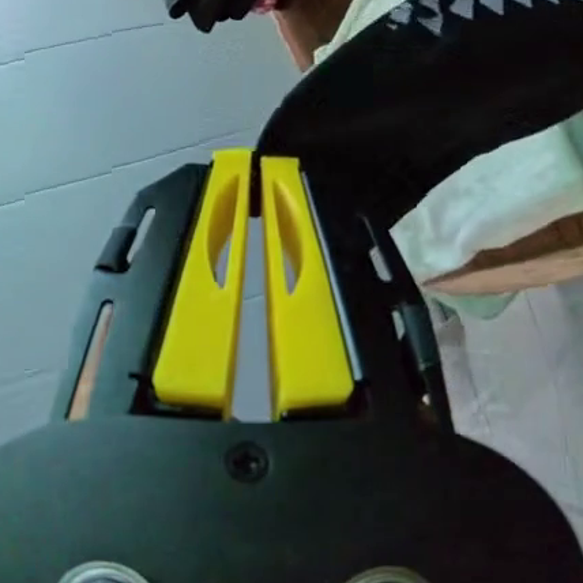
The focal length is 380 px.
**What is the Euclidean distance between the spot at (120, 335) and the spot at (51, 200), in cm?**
Roughly 141.2 cm

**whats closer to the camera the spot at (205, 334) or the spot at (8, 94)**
The spot at (205, 334)

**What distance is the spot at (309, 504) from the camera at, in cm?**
Roughly 5.5 cm

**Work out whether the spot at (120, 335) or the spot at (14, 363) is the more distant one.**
The spot at (14, 363)

